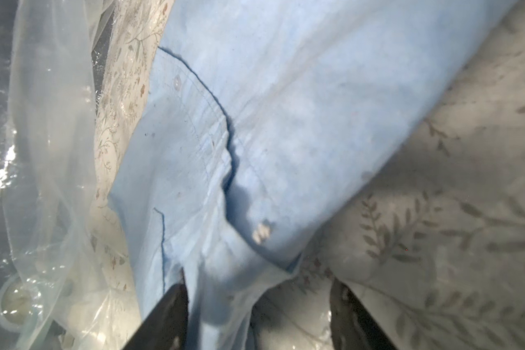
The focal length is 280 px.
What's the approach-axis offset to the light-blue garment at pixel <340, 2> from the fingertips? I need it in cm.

Approx. 5.2 cm.

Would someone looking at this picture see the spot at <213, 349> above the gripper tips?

No.

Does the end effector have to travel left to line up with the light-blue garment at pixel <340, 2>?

no

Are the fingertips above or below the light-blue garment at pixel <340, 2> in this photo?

Below.

